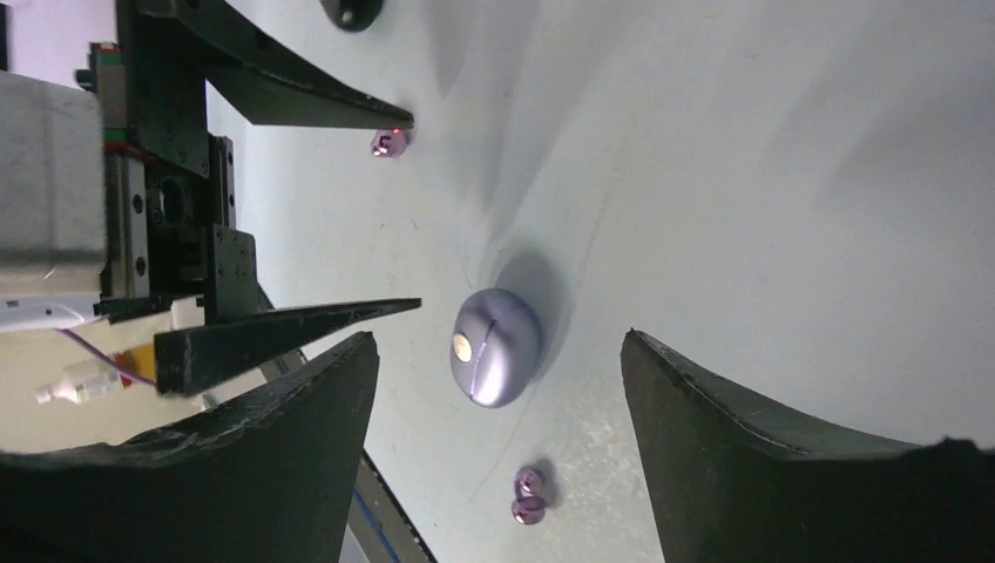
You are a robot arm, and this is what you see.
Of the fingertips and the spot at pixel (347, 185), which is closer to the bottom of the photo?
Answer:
The fingertips
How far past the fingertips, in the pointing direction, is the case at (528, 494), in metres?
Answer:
0.005 m
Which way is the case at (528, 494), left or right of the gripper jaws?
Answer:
Right
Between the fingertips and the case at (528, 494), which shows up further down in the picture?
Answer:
The case at (528, 494)
